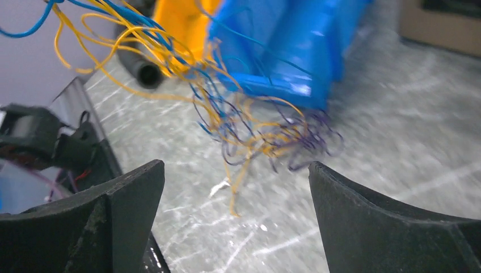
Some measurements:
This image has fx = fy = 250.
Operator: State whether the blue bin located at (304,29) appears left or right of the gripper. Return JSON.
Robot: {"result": "right"}
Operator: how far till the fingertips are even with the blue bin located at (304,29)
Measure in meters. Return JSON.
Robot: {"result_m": 0.295}
